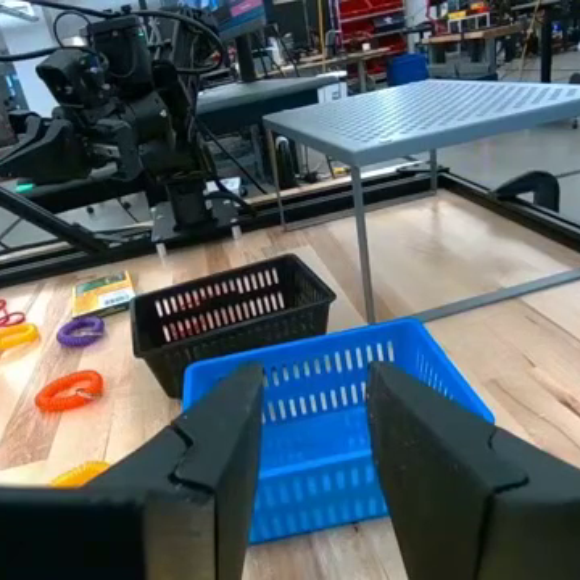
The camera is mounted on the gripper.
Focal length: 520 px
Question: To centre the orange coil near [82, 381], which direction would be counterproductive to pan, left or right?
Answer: right

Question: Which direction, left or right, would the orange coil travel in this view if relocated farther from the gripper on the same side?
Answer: left

